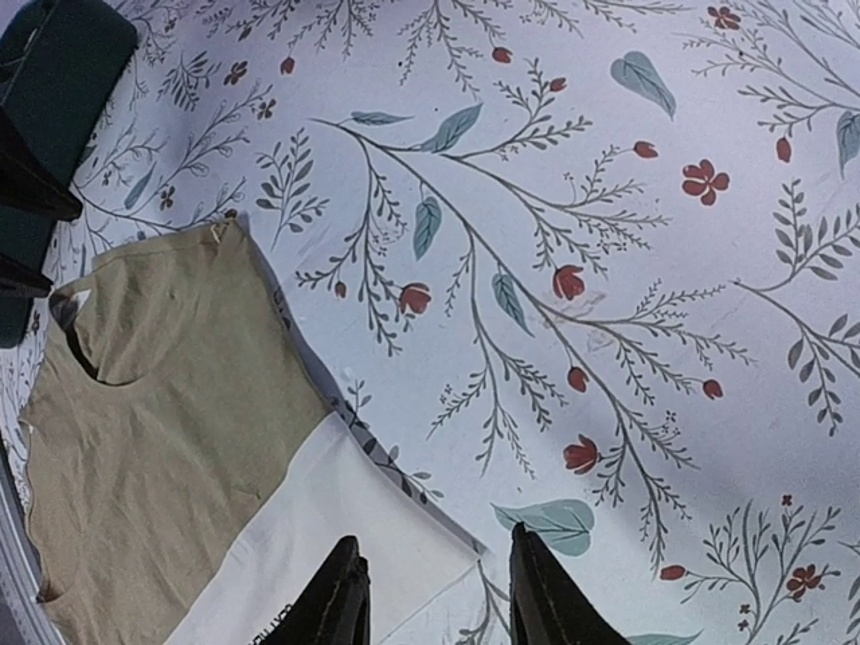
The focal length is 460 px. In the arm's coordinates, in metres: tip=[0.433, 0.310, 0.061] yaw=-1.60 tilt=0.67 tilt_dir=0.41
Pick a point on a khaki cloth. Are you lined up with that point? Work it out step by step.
Khaki cloth: pixel (175, 403)
Spot straight below the gripper: (488, 501)
Error right in the picture ~ -0.149 m
Error up in the picture ~ 0.030 m
Picture right, in the arm's axes = (cos(yaw), sin(yaw)) = (cos(-1.60), sin(-1.60)) = (-0.029, -1.000)
Picture up, in the arm's axes = (-sin(yaw), cos(yaw)) = (1.000, -0.029)
Move = error right * picture right + error up * picture up = -0.149 * (-0.029, -1.000) + 0.030 * (1.000, -0.029) = (0.034, 0.148) m
Goal = tip + move = (0.433, 0.310) + (0.034, 0.148) = (0.467, 0.458) m
Length of the move = sqrt(0.034**2 + 0.148**2) = 0.152 m
Lined up (within 0.02 m)? 0.152 >= 0.02, so no
